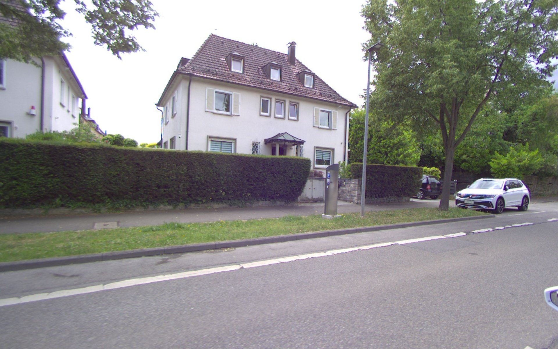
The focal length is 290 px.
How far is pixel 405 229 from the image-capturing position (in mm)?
8323

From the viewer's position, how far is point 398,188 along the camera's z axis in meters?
16.0

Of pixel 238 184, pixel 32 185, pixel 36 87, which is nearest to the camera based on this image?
pixel 32 185

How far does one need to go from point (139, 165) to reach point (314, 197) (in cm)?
784

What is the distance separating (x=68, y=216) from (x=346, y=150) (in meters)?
23.3

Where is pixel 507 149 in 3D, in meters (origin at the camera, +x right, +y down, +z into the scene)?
(18.13, -2.08, 22.90)

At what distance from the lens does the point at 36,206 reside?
8.26 meters

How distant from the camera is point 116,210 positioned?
9.13m

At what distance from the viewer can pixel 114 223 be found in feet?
25.1

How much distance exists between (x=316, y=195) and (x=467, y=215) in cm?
621

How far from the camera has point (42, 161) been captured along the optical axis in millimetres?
8033

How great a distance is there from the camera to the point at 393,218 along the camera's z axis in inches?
376

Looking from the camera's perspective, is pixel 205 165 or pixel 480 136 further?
pixel 480 136

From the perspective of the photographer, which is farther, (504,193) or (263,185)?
(504,193)

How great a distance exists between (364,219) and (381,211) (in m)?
2.35

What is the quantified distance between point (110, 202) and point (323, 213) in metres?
7.01

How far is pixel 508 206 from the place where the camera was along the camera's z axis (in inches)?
620

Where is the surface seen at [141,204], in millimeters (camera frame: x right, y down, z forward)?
(-4687, 903, 9582)

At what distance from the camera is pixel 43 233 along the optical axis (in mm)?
6322

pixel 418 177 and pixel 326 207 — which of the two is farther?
pixel 418 177

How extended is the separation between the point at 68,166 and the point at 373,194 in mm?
12976

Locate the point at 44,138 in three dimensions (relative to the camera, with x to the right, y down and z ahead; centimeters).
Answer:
(-774, -120, 935)

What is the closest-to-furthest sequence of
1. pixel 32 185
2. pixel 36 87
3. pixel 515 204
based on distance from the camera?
1. pixel 32 185
2. pixel 36 87
3. pixel 515 204
